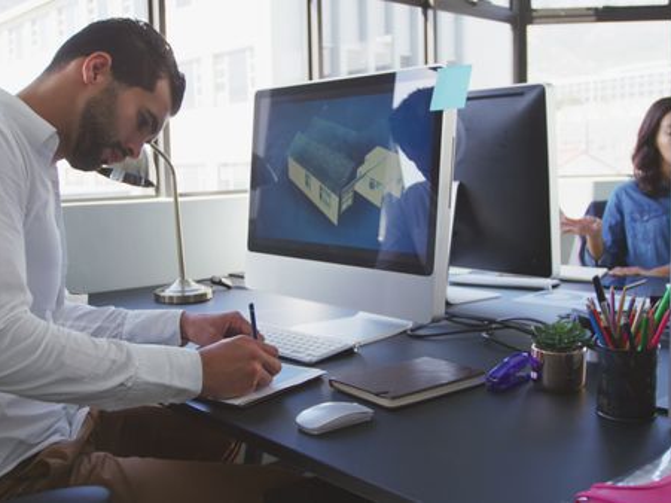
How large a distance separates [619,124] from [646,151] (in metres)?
1.53

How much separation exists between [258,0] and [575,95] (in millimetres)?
2159

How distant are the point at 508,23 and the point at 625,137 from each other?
36.6 inches

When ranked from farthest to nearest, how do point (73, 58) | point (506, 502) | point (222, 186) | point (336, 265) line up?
1. point (222, 186)
2. point (336, 265)
3. point (73, 58)
4. point (506, 502)

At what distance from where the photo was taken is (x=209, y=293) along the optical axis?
69.0 inches

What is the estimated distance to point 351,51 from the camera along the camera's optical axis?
2.92 m

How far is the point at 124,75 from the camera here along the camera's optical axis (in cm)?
108

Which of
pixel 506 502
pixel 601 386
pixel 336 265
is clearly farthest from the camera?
pixel 336 265

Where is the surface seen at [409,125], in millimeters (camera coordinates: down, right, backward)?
(-225, 132, -1260)

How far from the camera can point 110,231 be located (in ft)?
6.28

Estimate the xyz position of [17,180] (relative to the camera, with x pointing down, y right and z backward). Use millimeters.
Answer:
(-95, -429, -927)

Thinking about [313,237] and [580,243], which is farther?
[580,243]

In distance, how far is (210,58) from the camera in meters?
2.38

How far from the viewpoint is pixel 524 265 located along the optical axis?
5.07ft

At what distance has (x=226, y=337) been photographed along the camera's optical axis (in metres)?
1.23

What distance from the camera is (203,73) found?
2.36 meters

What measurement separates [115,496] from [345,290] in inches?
23.2

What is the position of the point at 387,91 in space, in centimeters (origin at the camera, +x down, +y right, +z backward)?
(-30, 10, -131)

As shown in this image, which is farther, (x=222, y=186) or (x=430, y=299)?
(x=222, y=186)

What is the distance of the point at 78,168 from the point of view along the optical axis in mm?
1171

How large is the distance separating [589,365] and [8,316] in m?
0.84

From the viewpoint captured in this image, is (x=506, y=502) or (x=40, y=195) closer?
(x=506, y=502)

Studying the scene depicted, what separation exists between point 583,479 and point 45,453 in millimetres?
701
